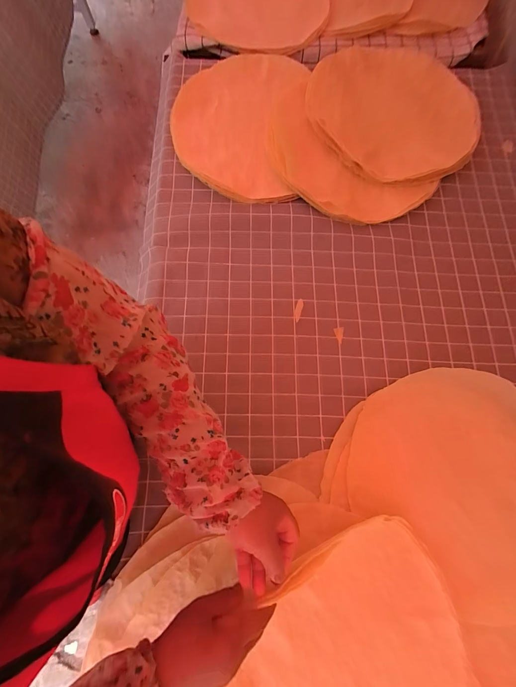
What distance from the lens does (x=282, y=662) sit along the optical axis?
38.1 cm

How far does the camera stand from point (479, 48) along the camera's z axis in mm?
722

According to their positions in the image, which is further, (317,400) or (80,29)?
(80,29)

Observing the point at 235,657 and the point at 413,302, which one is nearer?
the point at 235,657

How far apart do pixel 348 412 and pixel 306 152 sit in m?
0.486

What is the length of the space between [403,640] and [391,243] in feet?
2.034

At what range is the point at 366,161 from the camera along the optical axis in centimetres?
57.6

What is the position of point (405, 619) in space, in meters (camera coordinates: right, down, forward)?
(0.200, 0.373, 0.391)

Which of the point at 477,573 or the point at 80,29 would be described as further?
the point at 80,29

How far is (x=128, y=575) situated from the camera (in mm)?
408

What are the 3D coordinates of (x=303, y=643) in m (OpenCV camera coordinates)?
(0.061, 0.403, 0.388)

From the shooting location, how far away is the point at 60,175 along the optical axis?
1.401 meters

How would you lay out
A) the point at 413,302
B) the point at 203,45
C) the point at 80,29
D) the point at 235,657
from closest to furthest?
the point at 235,657 < the point at 413,302 < the point at 203,45 < the point at 80,29

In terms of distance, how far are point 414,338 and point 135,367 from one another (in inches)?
18.54

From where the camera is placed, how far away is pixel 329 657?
382 millimetres

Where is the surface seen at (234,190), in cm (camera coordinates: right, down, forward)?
(-4.5, -30.0, 56.8)

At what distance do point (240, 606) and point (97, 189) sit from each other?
5.703 feet

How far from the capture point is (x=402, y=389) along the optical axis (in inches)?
18.85

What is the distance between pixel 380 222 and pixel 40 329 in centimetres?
58.6

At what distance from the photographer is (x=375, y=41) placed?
28.65 inches

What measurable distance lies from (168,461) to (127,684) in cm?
19.2

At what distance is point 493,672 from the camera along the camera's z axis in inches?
14.89

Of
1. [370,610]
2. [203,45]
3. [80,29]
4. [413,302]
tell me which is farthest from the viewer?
[80,29]
